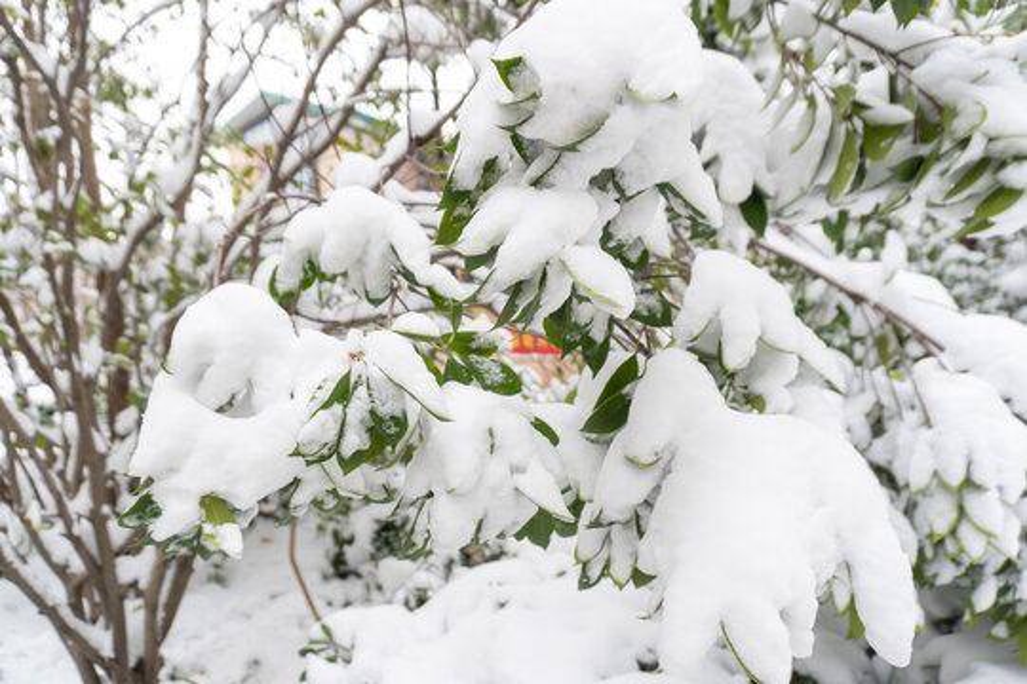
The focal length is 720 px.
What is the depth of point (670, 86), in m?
0.49
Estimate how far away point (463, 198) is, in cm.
56.9
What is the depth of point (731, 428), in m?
0.62
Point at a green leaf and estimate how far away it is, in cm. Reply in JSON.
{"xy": [845, 166], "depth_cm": 90.8}
